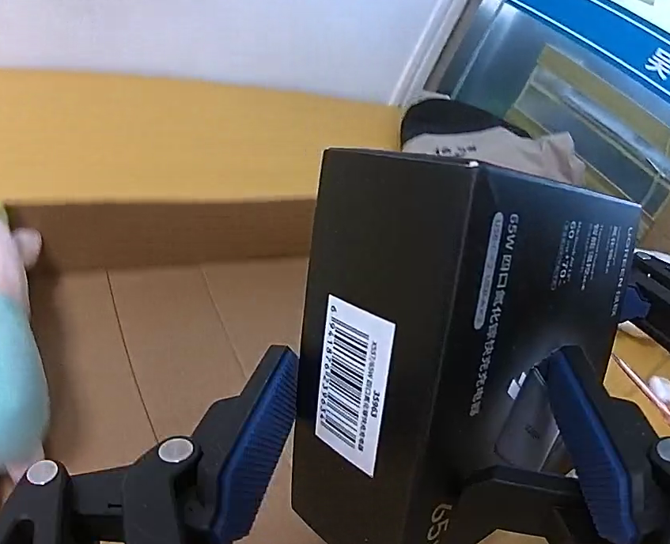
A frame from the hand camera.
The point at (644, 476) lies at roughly 2.6 in from the camera.
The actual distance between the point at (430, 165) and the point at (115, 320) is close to 13.6 in.
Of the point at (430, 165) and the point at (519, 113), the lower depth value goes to the point at (430, 165).
